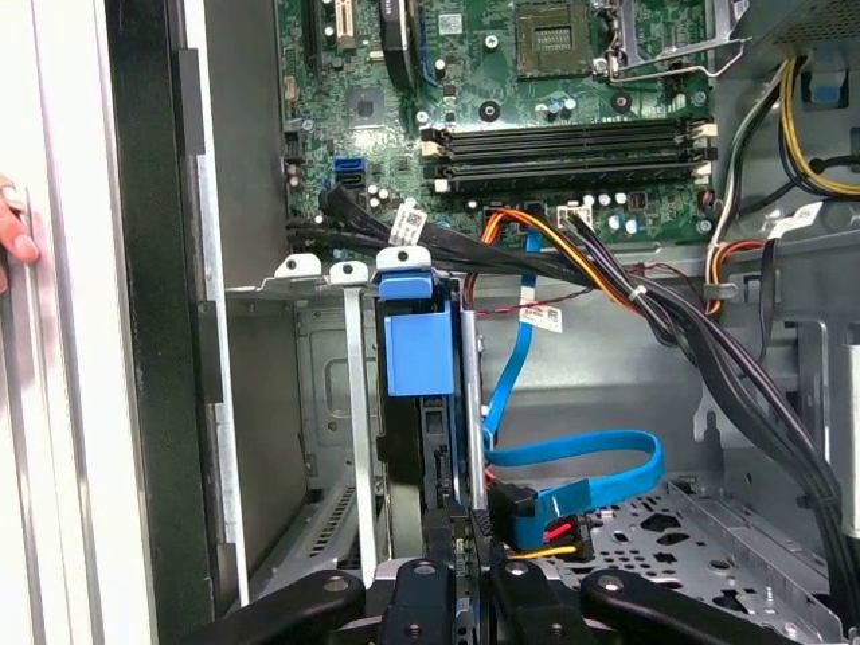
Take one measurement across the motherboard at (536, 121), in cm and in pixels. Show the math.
Actual span ~ 23.9 cm
Opposite edges: (284, 121), (708, 121)
Span in pixels = 708 - 284 = 424 px
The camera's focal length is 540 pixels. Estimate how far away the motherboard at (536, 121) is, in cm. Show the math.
Depth = focal length * actual span / span in pixels = 540 * 23.9 / 424 = 30.4 cm
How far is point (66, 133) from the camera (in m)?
0.337
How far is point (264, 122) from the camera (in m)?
0.275
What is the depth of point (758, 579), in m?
0.218
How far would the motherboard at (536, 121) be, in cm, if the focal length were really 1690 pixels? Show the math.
Depth = focal length * actual span / span in pixels = 1690 * 23.9 / 424 = 95.3 cm
